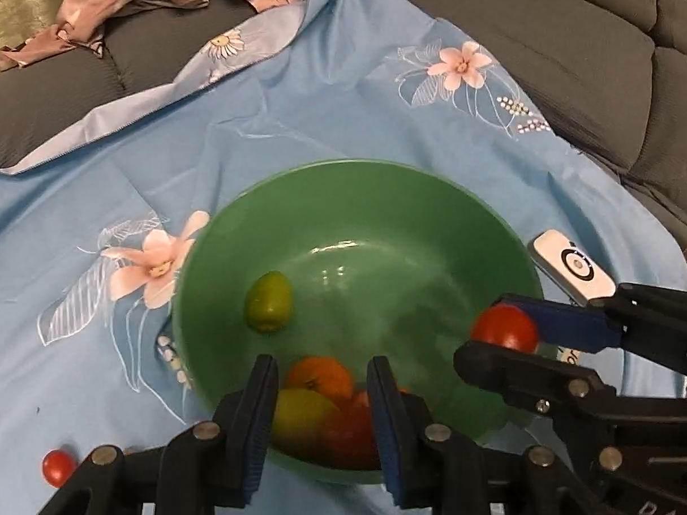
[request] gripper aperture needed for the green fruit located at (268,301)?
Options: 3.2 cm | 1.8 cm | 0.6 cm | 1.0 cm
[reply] 3.2 cm
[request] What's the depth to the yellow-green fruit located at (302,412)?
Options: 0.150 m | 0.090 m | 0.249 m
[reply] 0.150 m
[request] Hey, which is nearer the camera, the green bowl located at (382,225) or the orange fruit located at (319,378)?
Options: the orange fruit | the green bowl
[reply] the orange fruit
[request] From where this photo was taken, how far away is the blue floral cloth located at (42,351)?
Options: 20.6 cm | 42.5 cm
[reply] 20.6 cm
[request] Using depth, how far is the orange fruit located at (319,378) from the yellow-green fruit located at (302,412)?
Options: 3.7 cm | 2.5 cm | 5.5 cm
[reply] 3.7 cm
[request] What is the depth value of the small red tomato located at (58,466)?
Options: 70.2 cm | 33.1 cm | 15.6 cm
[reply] 15.6 cm
